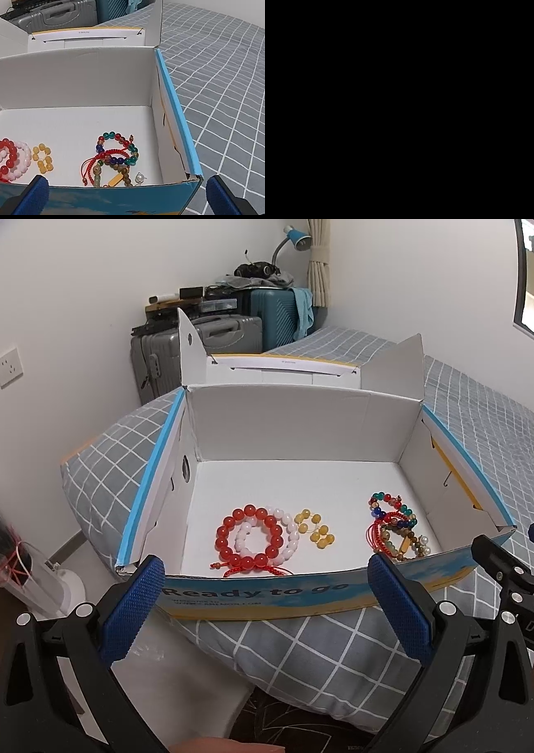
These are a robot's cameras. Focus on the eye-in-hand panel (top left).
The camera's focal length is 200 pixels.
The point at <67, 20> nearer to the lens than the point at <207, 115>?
No

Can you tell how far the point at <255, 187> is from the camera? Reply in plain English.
Looking through the camera, the point at <255, 187> is about 0.228 metres away.

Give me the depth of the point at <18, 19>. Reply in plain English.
Along the camera's viewing axis, the point at <18, 19> is 0.639 metres out.

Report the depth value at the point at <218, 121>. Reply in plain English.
The z-distance from the camera to the point at <218, 121> is 0.344 metres.

